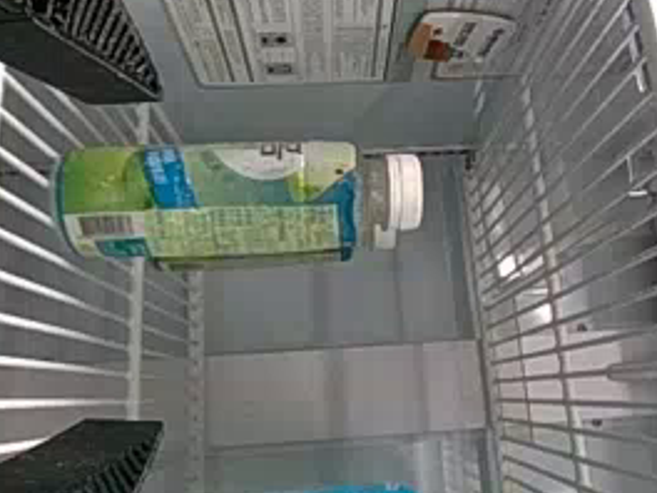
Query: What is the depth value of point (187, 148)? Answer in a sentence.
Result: The camera is 27.2 cm from point (187, 148).
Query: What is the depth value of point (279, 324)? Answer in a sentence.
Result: The camera is 54.5 cm from point (279, 324).
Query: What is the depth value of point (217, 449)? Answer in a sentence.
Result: The camera is 50.5 cm from point (217, 449).
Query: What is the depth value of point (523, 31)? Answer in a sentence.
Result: The camera is 36.7 cm from point (523, 31).
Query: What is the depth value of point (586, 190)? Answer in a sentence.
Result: The camera is 29.9 cm from point (586, 190).
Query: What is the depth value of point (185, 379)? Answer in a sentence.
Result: The camera is 50.0 cm from point (185, 379).
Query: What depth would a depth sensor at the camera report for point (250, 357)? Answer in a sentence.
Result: I'd say 52.1 cm.
